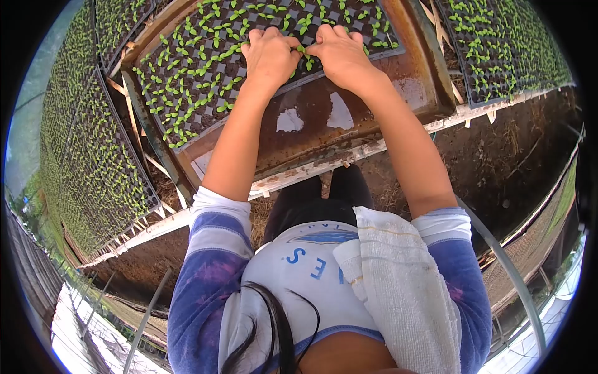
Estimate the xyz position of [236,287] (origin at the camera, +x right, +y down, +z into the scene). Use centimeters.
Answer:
(-7.4, 11.8, 19.1)

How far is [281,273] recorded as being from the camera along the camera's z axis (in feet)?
0.620

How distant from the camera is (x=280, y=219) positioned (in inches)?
20.53

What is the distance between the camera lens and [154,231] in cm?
62.0

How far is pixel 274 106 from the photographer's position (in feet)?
1.262

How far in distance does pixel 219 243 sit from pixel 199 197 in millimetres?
88

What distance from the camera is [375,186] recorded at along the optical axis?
1346 millimetres

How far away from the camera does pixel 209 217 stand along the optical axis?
24.6 cm

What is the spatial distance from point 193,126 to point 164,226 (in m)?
0.453

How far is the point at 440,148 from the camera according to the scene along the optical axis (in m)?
1.263

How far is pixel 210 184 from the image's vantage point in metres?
0.263

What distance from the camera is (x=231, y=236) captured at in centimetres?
24.2

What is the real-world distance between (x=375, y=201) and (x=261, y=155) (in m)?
1.230

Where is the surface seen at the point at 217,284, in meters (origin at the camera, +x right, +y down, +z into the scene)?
(-0.092, 0.109, 0.180)

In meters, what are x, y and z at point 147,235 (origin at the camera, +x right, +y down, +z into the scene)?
(-0.693, 0.224, 0.638)
